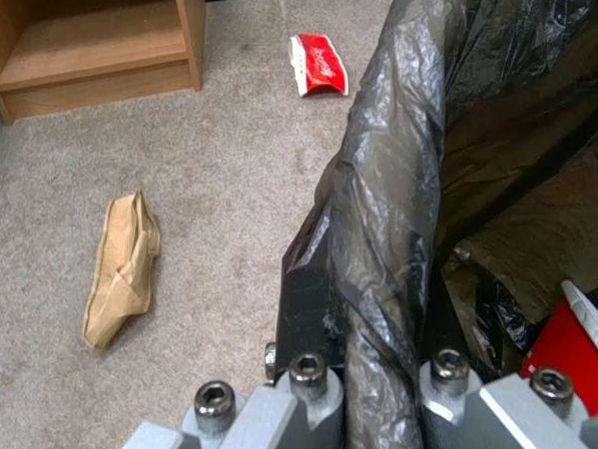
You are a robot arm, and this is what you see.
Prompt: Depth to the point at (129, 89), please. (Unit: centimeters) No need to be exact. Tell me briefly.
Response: The point at (129, 89) has a depth from the camera of 98 cm.

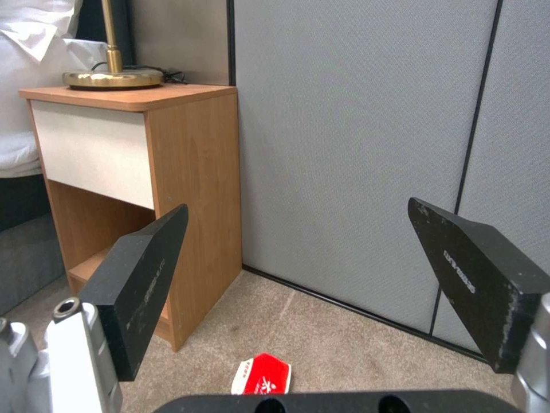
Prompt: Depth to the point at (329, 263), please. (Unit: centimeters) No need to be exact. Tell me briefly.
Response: The point at (329, 263) has a depth from the camera of 80 cm.

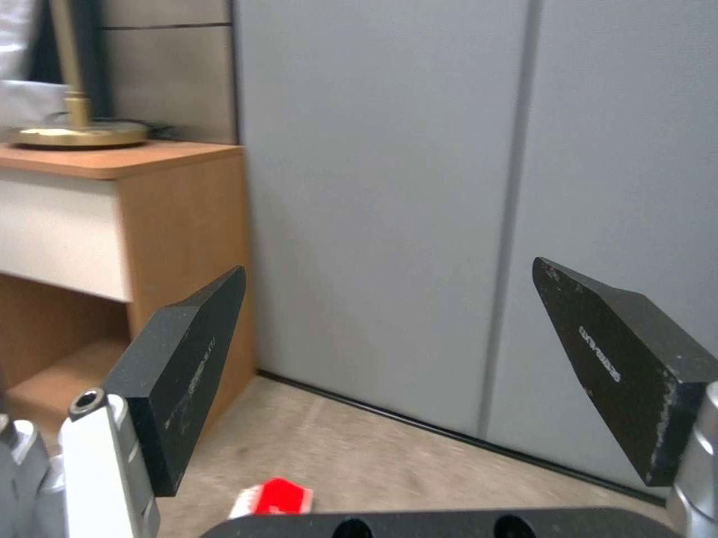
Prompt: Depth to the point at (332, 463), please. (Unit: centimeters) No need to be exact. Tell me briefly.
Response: The point at (332, 463) has a depth from the camera of 72 cm.

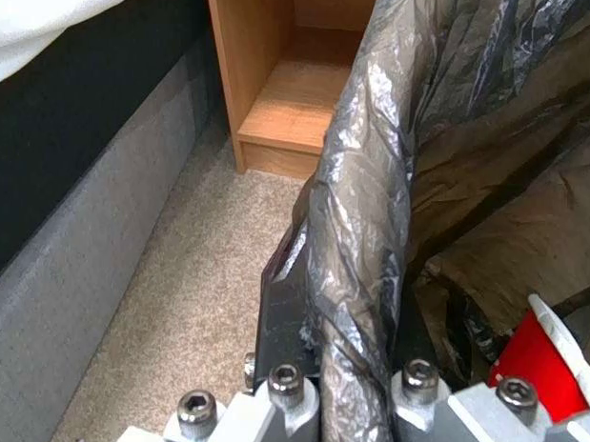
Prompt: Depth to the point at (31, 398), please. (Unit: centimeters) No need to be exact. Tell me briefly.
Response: The point at (31, 398) has a depth from the camera of 52 cm.

